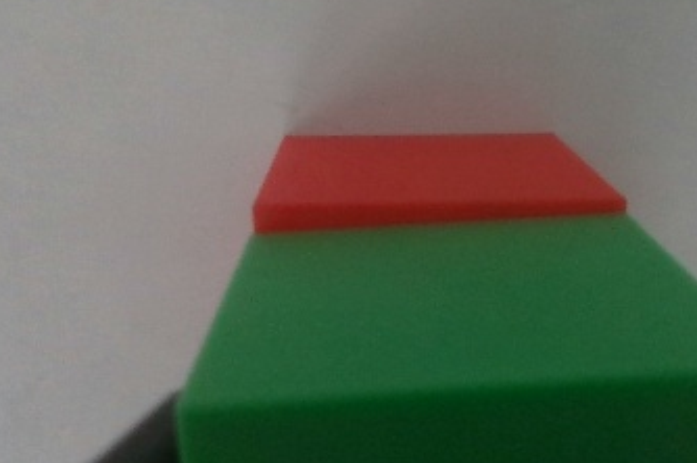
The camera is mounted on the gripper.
> How far away is the green cube from the hand's fingertips? Report lengths in inches.
1.6
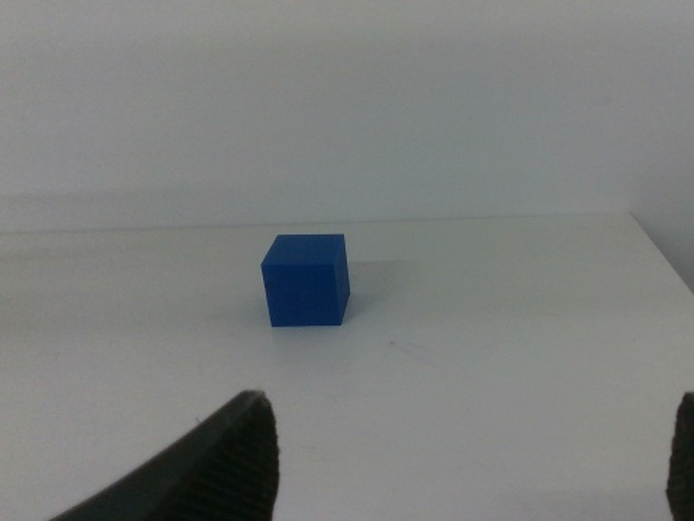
> How far away is the blue cube from the hand's fingertips? Report lengths in inches.
13.8
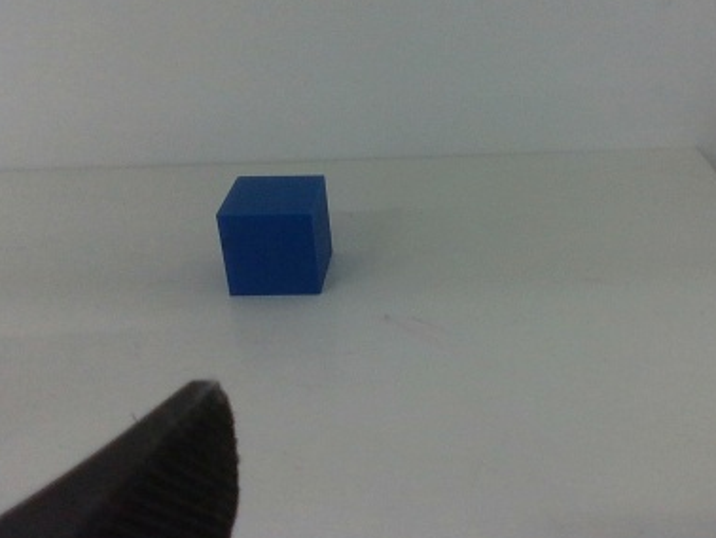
> How far away is the blue cube from the hand's fingertips? Report lengths in inches.
13.8
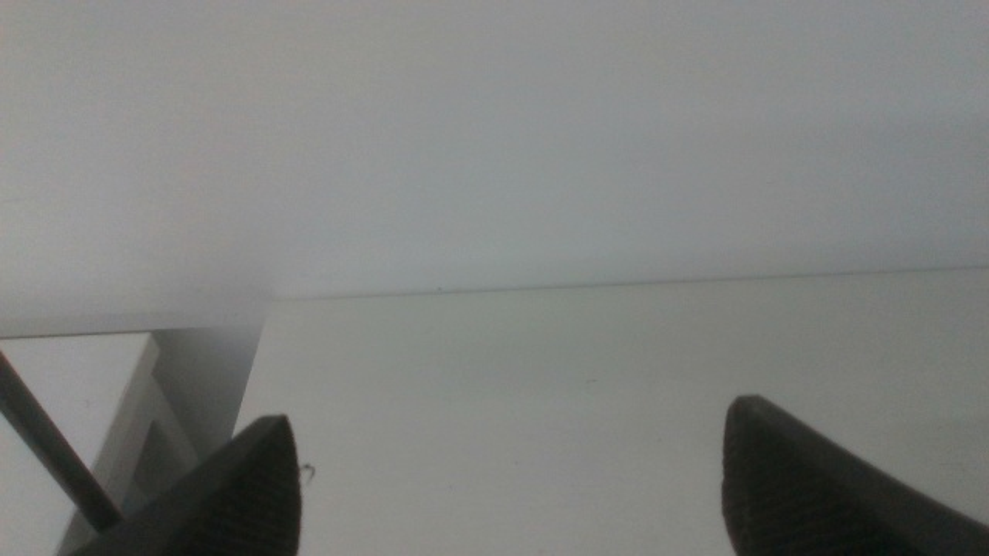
> How far away is the black pole from the hand's fingertips? Report lengths in inches.
16.9
